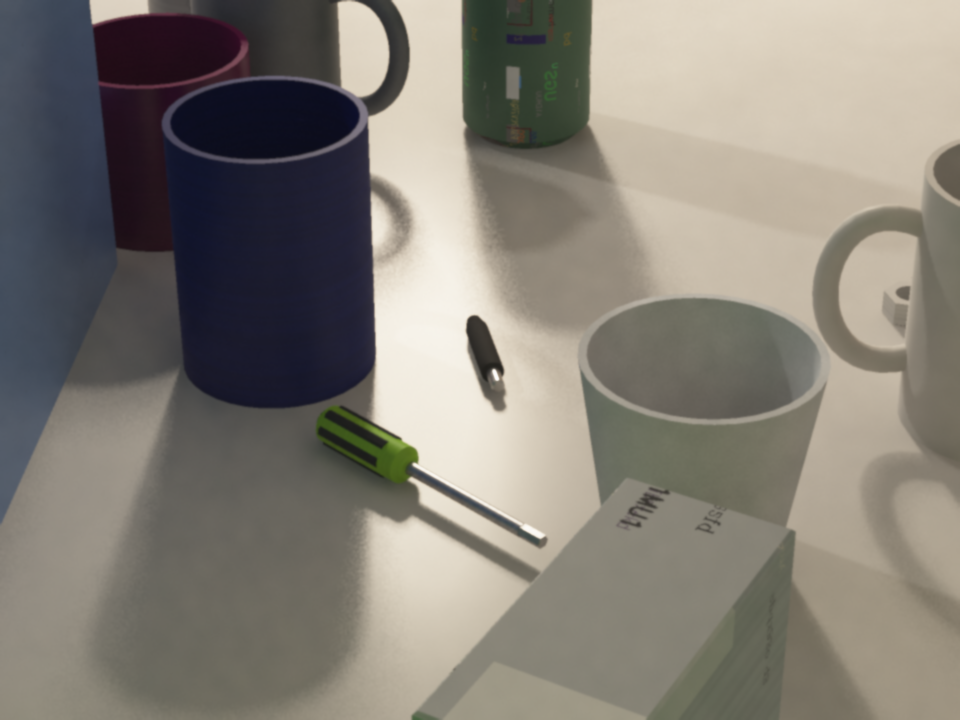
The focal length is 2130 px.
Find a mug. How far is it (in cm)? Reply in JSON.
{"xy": [928, 307], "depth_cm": 77.4}
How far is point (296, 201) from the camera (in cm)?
77.8
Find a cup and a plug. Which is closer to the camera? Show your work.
Cup: pixel (703, 380), depth ~ 74.2 cm
Plug: pixel (485, 352), depth ~ 83.9 cm
Depths: 74.2 < 83.9
Closer: cup
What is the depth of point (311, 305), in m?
0.803
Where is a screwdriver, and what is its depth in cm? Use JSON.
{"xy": [404, 464], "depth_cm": 77.0}
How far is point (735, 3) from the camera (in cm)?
117.2
